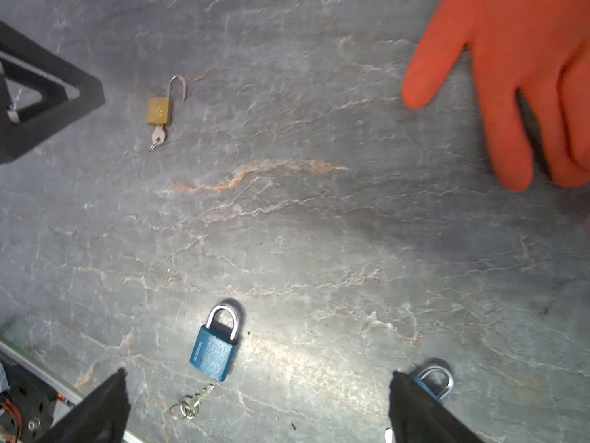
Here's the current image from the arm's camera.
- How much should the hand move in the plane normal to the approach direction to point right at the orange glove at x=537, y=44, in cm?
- You'd move 18.1 cm to the right and 11.0 cm up.
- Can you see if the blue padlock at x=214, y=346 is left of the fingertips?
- Yep
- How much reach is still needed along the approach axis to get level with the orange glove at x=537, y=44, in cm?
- The orange glove at x=537, y=44 is 14.2 cm ahead.
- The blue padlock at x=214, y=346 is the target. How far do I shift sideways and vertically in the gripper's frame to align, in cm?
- The sideways and vertical offset from the gripper's axis to the blue padlock at x=214, y=346 is 3.7 cm to the left and 10.8 cm down.
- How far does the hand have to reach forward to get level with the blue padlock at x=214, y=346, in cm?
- 11.5 cm.
